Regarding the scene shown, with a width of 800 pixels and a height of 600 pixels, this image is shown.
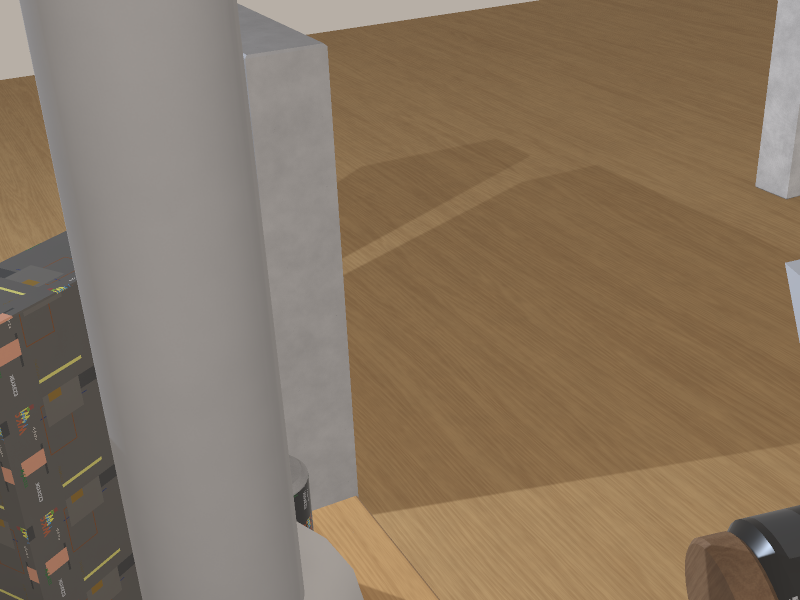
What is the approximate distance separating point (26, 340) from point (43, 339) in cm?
1.1

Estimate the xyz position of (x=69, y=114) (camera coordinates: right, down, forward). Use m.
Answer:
(-0.123, -0.069, 0.387)

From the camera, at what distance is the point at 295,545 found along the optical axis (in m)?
0.521

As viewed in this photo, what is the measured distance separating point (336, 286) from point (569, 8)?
436.5cm

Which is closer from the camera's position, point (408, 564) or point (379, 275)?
point (408, 564)

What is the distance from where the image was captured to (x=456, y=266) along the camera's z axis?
2.736 metres

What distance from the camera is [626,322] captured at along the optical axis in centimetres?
242.6

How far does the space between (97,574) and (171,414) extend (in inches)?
8.11

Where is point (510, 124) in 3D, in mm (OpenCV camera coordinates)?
(404, -642, 3814)

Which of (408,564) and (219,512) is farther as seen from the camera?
(408,564)

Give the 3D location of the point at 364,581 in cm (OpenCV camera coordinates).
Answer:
(-2.6, 20.8, 77.0)

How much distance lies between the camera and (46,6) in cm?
37.0

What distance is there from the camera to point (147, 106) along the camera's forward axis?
382 millimetres

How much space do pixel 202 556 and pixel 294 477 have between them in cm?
19.0

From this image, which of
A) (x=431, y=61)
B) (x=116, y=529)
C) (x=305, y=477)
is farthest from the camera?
(x=431, y=61)

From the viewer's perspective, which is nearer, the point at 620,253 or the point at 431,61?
the point at 620,253

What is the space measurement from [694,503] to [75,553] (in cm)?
144.4

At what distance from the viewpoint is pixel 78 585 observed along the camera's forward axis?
58.5 centimetres

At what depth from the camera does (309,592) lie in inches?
21.54

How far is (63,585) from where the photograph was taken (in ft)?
1.885

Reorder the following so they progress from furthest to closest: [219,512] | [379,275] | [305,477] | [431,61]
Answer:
1. [431,61]
2. [379,275]
3. [305,477]
4. [219,512]

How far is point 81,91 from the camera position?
0.381 m

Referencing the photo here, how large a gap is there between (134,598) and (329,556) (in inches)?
5.59
